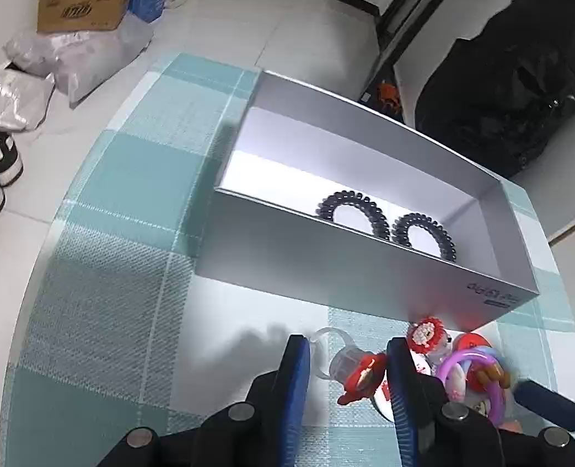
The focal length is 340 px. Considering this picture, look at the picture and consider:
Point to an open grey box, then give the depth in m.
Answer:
(302, 264), 0.144 m

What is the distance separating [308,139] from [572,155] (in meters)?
0.486

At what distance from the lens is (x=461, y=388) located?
6.05 inches

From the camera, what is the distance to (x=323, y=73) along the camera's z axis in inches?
47.26

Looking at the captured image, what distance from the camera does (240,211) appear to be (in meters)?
0.121

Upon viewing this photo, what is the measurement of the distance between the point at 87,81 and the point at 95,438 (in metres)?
0.888

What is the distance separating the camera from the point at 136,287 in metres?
0.146

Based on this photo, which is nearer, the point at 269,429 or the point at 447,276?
the point at 269,429

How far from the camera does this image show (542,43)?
339mm

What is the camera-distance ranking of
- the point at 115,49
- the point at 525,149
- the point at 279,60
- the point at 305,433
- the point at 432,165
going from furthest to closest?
1. the point at 279,60
2. the point at 115,49
3. the point at 525,149
4. the point at 432,165
5. the point at 305,433

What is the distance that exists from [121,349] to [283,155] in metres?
0.147

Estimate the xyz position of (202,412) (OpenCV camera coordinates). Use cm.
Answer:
(-3.9, 7.3, 12.6)

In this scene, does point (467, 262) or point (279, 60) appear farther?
point (279, 60)

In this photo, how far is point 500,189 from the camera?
0.204m

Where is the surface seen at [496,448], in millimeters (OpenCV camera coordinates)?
(42, 44, 50)

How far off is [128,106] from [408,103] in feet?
3.548

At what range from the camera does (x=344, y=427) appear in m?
0.140

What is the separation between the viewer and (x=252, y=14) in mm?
1331
